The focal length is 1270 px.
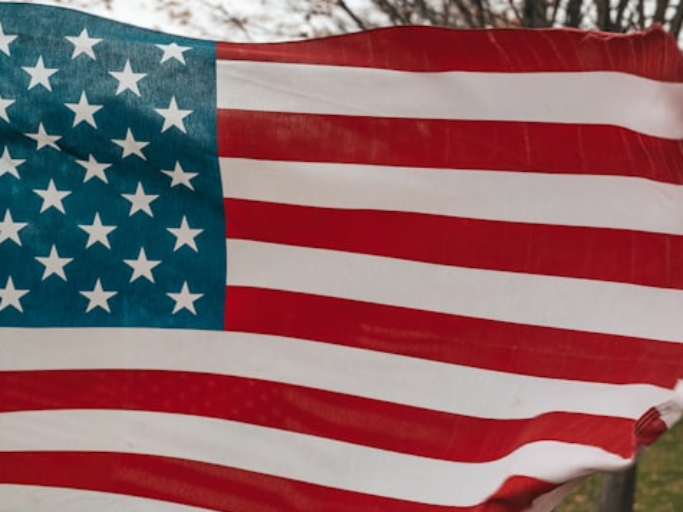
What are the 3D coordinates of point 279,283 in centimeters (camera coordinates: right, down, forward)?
(-19, 8, 376)

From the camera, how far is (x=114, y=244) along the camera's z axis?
376 cm

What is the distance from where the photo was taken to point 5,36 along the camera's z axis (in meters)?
3.76

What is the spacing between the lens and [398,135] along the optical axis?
3791 mm

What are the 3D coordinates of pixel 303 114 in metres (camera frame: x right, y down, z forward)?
(-0.11, -0.42, 3.77)

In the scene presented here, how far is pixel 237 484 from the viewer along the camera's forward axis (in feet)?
12.1

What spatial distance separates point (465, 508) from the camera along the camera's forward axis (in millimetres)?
3553

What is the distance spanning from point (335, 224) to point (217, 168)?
15.2 inches

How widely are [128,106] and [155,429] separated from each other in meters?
0.96

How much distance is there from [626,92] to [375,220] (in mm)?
827

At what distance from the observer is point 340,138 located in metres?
3.78

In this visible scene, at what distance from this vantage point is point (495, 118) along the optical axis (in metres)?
3.79

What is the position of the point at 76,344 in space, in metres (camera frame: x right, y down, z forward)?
(-0.79, 0.26, 3.74)

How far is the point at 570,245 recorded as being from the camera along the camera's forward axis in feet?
12.3

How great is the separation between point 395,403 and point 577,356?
544mm

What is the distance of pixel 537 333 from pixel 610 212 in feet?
1.37

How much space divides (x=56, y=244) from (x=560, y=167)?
1510 mm

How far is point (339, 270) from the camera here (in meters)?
3.77
